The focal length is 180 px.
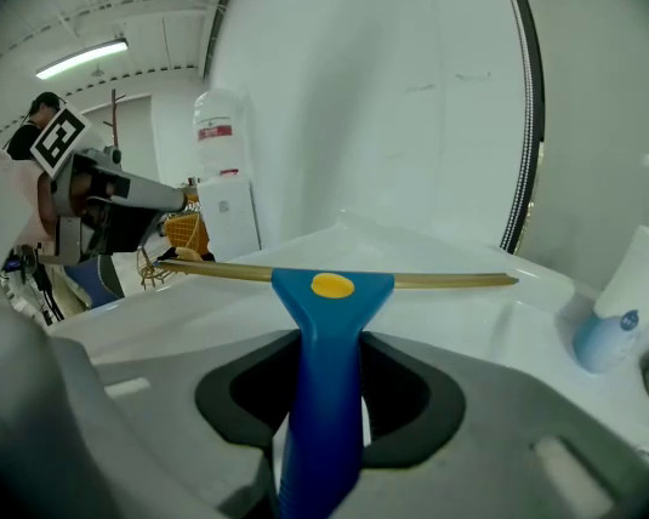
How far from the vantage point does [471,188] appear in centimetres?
16.7

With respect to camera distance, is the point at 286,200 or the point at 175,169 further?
the point at 175,169

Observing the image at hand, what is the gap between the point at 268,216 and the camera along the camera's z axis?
0.82 metres

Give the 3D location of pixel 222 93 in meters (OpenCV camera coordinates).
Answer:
(-0.536, -0.824, 0.657)

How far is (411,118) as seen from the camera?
18.9cm

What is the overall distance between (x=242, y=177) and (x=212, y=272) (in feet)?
3.14

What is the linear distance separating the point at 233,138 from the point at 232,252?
0.65 meters

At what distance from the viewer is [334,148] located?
33.2 centimetres

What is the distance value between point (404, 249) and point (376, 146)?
170 millimetres

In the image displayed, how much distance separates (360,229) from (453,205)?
0.487 feet

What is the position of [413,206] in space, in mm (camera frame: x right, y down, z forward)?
(129, -76, 242)

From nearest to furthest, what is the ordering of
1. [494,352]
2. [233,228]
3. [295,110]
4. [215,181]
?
1. [494,352]
2. [295,110]
3. [215,181]
4. [233,228]

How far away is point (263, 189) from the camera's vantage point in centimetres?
77.2

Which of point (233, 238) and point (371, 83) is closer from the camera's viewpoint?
point (371, 83)

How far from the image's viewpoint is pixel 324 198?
1.369 feet

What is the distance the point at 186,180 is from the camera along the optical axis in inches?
98.64

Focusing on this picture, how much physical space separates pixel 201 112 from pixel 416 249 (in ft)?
3.74

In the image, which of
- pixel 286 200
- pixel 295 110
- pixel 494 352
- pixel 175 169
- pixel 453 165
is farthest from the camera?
pixel 175 169

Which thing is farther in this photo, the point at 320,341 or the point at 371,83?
the point at 371,83

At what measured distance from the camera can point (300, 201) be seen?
52.1 cm

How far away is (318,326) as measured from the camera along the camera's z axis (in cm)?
9.8

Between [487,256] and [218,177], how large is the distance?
3.705 ft

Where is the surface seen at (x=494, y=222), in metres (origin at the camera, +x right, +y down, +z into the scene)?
(0.193, -0.039, 0.157)
